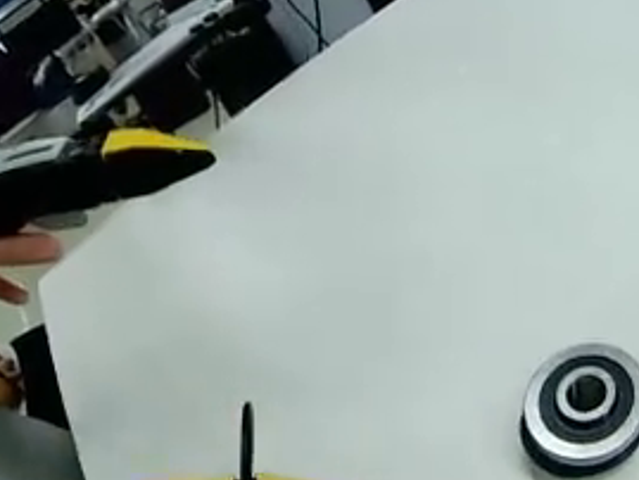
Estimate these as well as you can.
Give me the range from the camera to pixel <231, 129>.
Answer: 22.0 inches
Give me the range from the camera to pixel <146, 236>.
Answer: 17.3 inches
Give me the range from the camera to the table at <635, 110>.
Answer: 9.7 inches
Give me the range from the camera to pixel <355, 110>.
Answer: 16.9 inches
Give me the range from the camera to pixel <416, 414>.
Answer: 7.1 inches
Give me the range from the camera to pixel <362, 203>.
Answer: 12.3 inches
